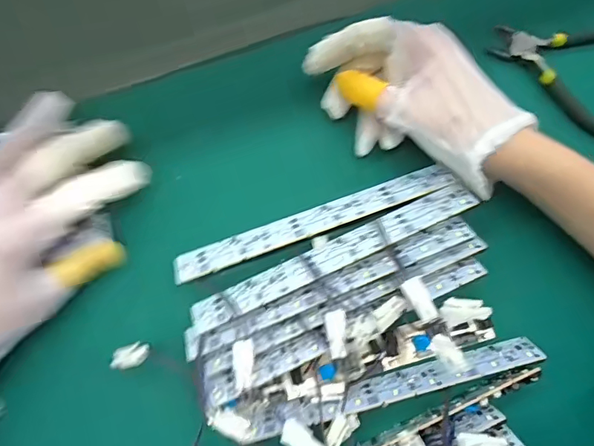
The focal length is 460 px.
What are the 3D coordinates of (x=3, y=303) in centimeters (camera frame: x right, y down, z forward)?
(-16.4, 4.5, 26.1)

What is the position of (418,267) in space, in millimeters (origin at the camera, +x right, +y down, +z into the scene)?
(79, 29, 293)

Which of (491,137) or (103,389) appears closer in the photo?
(491,137)

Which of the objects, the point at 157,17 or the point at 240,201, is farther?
the point at 157,17

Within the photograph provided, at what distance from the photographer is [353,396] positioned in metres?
0.283

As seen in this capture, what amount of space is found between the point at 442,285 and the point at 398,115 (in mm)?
111

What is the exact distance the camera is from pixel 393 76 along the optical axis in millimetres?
287

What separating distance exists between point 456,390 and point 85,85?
48.2 cm

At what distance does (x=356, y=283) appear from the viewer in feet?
0.937

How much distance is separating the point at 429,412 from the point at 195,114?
0.279 meters

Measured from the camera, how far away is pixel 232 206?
0.372m

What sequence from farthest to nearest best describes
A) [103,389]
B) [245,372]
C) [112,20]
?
[112,20] → [103,389] → [245,372]

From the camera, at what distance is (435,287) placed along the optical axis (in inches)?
11.38

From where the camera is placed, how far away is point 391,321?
272mm

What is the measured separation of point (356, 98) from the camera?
300 mm

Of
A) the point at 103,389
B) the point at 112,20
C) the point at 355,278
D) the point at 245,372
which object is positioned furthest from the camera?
the point at 112,20

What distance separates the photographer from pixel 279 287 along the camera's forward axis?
0.285 m

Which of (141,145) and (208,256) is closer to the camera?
(208,256)

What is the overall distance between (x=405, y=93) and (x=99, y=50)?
393 millimetres

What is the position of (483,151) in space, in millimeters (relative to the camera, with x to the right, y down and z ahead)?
(107, -41, 259)

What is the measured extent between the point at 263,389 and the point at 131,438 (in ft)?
0.404

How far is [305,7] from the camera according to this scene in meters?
0.538

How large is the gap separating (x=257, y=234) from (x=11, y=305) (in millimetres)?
147
